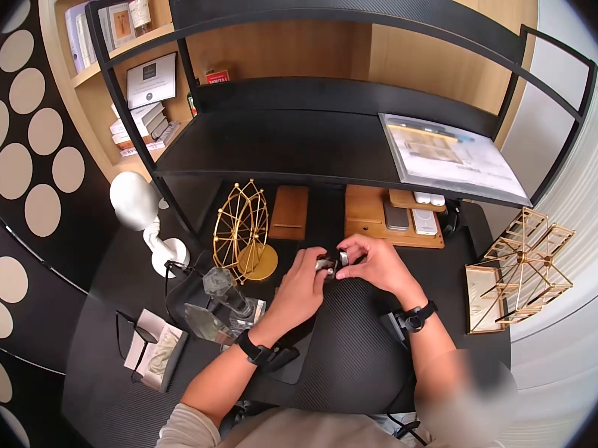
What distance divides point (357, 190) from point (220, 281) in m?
0.459

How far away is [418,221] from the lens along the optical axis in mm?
548

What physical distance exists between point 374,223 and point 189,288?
471mm

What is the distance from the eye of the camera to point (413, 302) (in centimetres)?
32.9

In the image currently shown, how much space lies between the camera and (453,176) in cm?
31.0

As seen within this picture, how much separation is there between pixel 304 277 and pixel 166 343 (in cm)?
35.3

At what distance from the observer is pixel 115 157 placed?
2.446 ft

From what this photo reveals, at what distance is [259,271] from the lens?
1.630ft

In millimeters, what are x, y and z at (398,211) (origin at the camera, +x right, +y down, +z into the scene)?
(263, -32, 561)

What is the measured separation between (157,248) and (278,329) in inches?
13.45

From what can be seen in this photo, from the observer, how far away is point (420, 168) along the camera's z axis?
319 mm

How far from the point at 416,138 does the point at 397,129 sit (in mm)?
44

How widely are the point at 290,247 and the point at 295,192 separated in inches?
6.83

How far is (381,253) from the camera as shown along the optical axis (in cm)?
36.0

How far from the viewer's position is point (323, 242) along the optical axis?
1.783 ft

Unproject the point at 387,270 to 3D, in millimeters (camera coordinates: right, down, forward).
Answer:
(146, 76, 351)

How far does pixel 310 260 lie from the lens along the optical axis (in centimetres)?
37.3

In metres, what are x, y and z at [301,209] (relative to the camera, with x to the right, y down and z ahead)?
(0.007, -0.038, 0.601)
